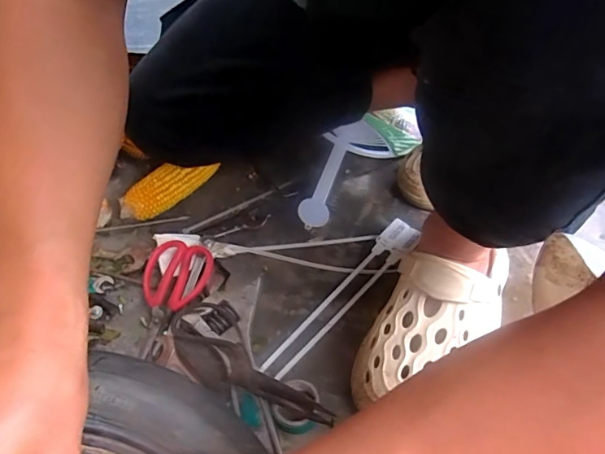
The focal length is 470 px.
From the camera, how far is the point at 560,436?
170 millimetres

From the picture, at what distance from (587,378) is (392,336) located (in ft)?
0.94

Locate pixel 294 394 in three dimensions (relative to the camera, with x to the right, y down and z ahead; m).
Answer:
(-0.007, 0.162, 0.450)

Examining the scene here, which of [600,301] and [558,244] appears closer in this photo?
[600,301]

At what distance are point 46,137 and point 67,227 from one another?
0.06 metres

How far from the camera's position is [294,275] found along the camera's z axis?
1.882ft

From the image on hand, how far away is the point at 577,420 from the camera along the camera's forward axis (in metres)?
0.17

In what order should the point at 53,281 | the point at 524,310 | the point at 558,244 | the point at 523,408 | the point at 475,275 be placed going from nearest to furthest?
the point at 523,408
the point at 53,281
the point at 558,244
the point at 475,275
the point at 524,310

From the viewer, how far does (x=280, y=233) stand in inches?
24.39

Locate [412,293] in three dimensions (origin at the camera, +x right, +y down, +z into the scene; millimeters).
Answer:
(110, 66, 465)

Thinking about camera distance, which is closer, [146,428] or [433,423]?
[433,423]

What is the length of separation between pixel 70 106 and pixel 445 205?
0.885 feet

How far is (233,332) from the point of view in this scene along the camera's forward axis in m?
0.50

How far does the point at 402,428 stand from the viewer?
0.21m

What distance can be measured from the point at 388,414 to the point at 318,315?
0.32 m

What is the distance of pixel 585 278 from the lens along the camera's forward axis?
1.001ft

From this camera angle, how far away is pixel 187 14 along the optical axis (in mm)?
542

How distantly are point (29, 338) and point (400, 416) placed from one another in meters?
0.20

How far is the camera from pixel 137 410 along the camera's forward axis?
1.055 ft

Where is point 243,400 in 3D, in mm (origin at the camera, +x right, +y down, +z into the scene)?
(-58, 170, 455)

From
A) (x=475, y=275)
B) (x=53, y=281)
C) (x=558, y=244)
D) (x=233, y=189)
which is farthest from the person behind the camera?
(x=233, y=189)

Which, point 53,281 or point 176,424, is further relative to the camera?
point 176,424
